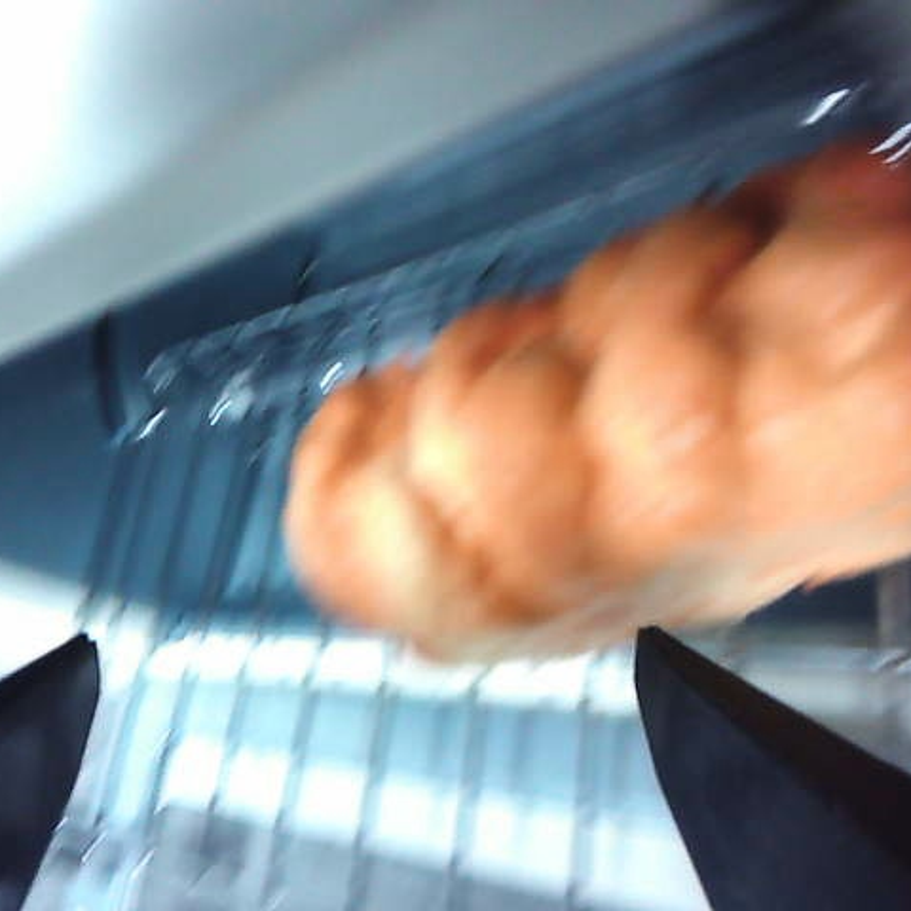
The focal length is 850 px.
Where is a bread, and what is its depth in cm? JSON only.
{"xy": [636, 456], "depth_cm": 10.7}
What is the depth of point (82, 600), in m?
0.281
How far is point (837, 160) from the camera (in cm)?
10.9
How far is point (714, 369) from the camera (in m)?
0.103
